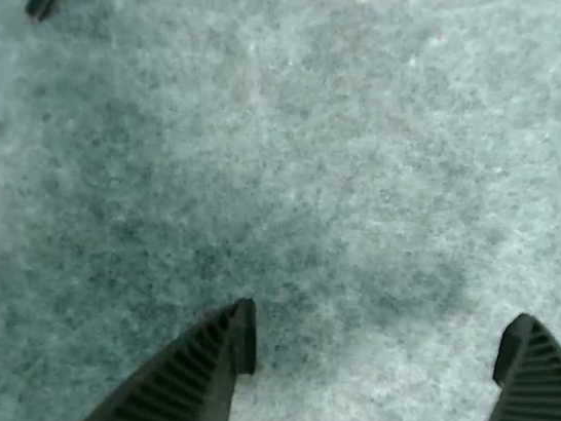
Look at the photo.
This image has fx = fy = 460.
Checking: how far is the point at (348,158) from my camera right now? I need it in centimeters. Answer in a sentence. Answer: The point at (348,158) is at a depth of 13.6 cm.
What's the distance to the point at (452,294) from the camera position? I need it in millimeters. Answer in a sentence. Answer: The depth of the point at (452,294) is 132 mm.
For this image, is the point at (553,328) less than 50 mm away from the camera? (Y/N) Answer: N.
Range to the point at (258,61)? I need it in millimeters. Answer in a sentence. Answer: The point at (258,61) appears at a camera distance of 138 mm.
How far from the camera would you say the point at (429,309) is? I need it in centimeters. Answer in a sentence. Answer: The camera is separated from the point at (429,309) by 13.1 cm.
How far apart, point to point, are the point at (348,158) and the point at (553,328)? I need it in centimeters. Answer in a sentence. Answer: The Euclidean distance from the point at (348,158) to the point at (553,328) measures 7.8 cm.
